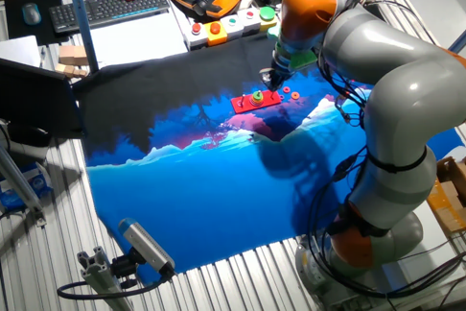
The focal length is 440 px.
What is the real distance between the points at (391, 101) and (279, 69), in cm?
54.7
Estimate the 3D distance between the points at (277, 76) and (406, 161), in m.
0.57
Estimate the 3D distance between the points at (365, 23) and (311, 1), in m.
0.16
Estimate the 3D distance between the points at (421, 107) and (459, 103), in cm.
7.0
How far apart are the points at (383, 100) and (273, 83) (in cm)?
61.9
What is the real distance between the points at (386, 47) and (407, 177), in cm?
24.9
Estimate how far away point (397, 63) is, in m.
0.83
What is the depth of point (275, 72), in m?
1.26
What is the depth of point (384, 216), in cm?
88.8
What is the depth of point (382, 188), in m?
0.87
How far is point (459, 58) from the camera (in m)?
0.77
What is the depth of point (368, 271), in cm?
97.1
